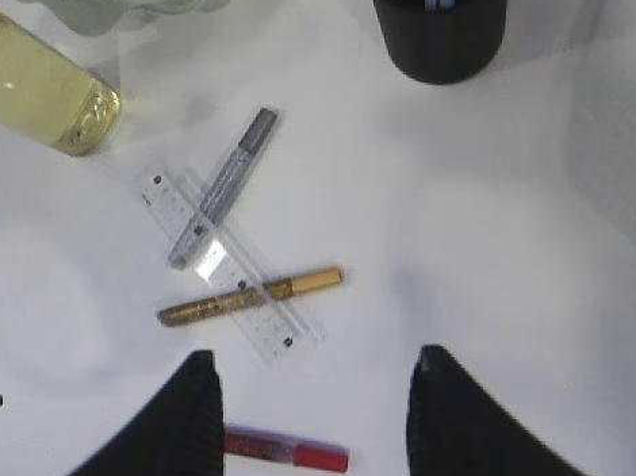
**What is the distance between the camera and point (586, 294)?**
40.3 centimetres

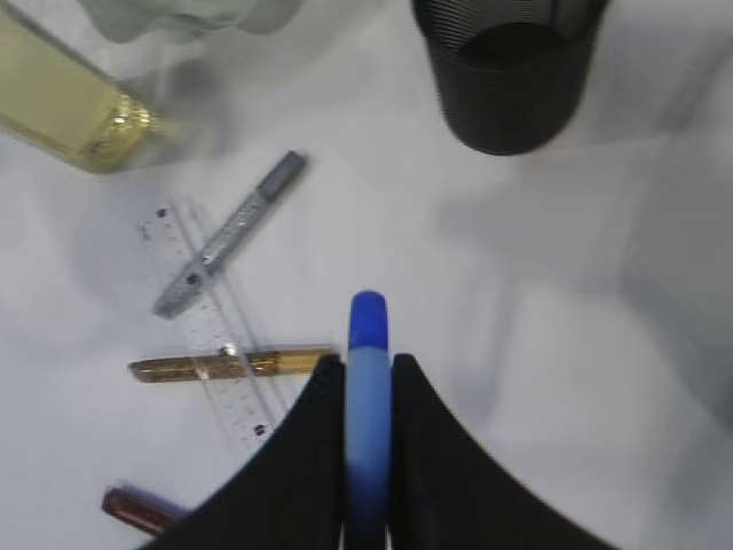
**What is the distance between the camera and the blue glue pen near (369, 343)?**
9.6 centimetres

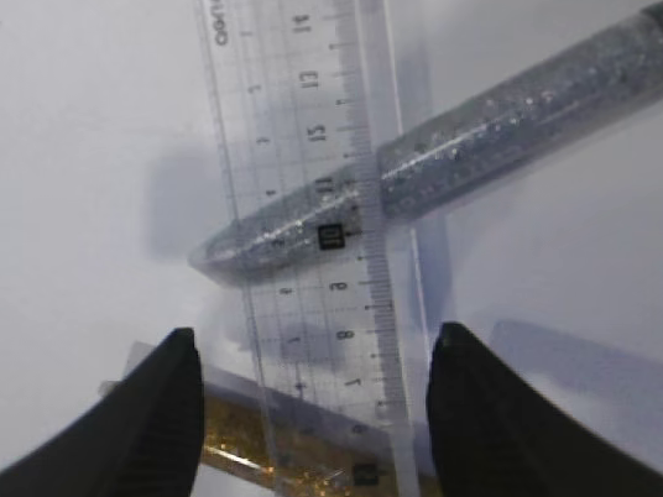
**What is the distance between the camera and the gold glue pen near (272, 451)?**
13.2 centimetres

